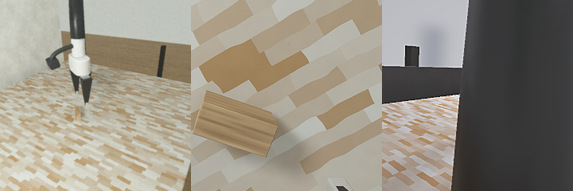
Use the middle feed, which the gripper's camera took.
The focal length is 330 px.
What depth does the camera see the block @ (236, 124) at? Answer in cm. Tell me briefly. I'd say 18.5 cm.
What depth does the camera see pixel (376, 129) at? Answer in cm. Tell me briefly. I'd say 23.5 cm.
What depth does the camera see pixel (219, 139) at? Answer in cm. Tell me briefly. I'd say 18.5 cm.
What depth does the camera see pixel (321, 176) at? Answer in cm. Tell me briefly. I'd say 23.6 cm.
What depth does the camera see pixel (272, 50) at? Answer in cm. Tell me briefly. I'd say 20.9 cm.
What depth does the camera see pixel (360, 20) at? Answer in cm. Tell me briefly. I'd say 21.6 cm.
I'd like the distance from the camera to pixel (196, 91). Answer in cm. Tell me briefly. Roughly 20.6 cm from the viewpoint.
